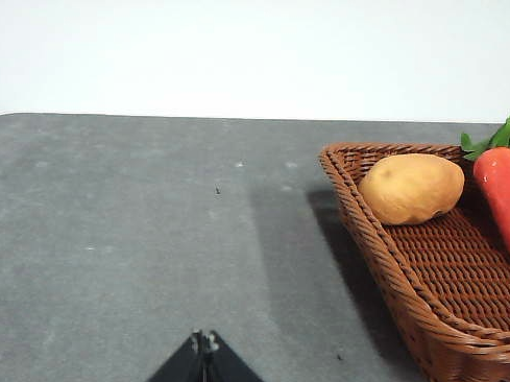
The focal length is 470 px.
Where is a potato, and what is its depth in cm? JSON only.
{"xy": [411, 188], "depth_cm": 39.2}
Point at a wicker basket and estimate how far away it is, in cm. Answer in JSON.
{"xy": [455, 291], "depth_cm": 34.3}
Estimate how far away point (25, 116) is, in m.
0.715
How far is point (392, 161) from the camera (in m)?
0.409
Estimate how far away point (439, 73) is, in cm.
71.1
